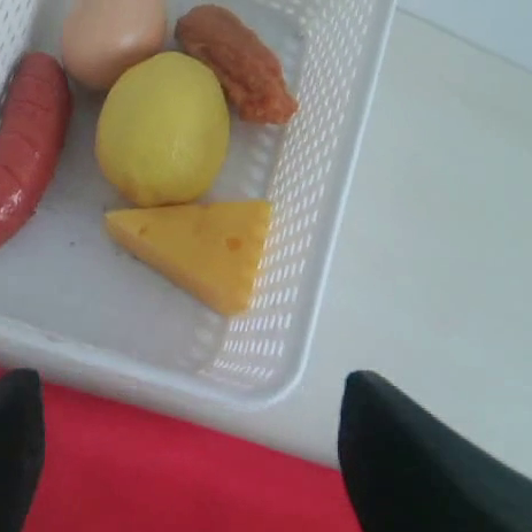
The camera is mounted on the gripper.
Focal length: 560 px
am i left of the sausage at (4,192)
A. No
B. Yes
A
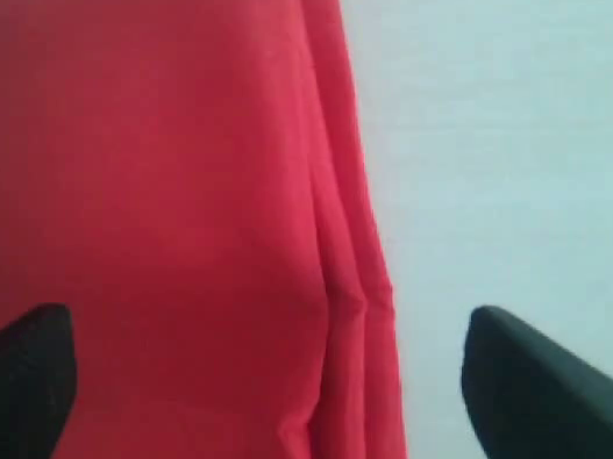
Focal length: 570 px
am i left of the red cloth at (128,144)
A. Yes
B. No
B
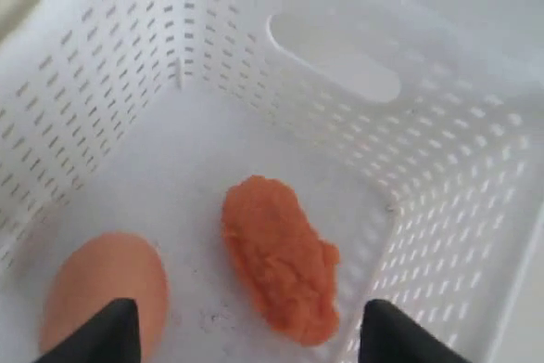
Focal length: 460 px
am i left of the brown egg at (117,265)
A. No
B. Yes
A
